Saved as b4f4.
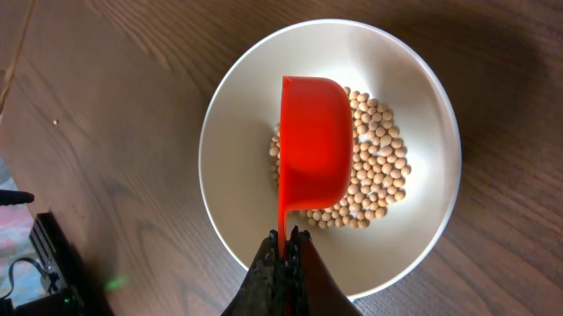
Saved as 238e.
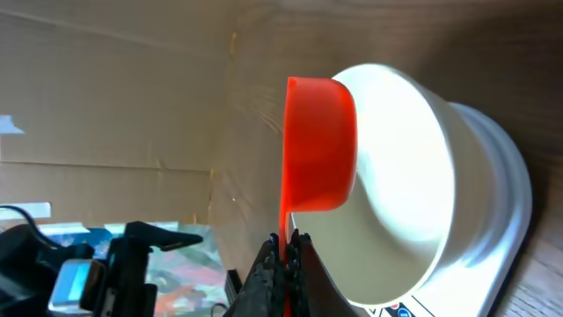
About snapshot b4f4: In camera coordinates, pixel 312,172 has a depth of 0.09 m.
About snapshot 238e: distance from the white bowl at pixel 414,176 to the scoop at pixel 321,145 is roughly 0.16 m
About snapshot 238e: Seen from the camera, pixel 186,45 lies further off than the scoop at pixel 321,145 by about 0.76 m.
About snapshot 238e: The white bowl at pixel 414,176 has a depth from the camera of 0.23 m.
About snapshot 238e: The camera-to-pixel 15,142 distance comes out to 0.78 m.
